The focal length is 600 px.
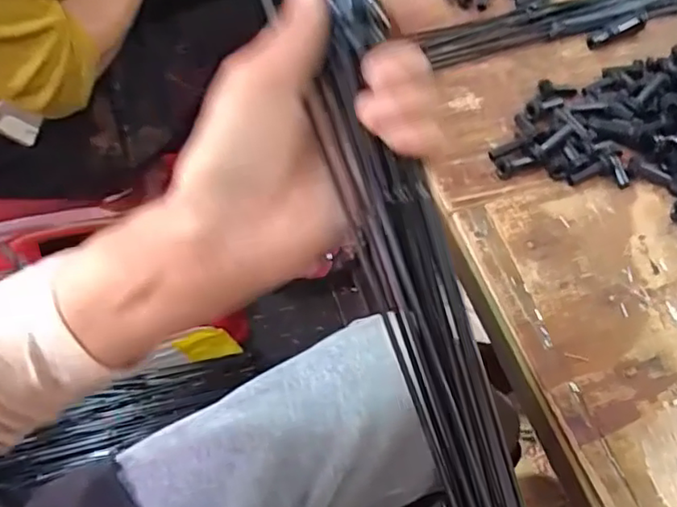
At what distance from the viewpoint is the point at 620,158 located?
1.604 feet

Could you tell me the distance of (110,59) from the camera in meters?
0.744

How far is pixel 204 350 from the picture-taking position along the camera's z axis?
1169 millimetres

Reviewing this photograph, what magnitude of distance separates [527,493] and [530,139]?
745 millimetres

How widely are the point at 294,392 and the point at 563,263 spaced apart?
0.231 metres

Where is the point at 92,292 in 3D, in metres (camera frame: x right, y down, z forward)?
(-0.112, 0.019, 0.296)

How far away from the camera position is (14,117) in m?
0.728

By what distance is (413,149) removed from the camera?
0.810 feet

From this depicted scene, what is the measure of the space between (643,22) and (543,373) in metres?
0.401

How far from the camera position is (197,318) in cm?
28.8

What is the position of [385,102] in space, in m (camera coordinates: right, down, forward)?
(0.020, -0.060, 0.245)

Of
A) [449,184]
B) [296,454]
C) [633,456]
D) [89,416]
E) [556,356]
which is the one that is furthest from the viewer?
[89,416]

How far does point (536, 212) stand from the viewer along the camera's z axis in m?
0.473

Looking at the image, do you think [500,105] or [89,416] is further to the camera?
[89,416]

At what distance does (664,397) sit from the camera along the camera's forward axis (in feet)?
1.239

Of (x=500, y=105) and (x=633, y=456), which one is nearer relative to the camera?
(x=633, y=456)

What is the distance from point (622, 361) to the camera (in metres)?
0.394

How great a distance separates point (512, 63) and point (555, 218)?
192 mm

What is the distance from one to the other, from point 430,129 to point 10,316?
0.780ft

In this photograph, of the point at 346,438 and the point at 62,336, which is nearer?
the point at 62,336

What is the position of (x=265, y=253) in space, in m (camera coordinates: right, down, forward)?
(-0.028, 0.001, 0.249)

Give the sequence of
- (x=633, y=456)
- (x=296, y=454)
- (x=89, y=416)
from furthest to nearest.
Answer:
(x=89, y=416), (x=296, y=454), (x=633, y=456)

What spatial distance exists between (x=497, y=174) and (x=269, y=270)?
0.301m
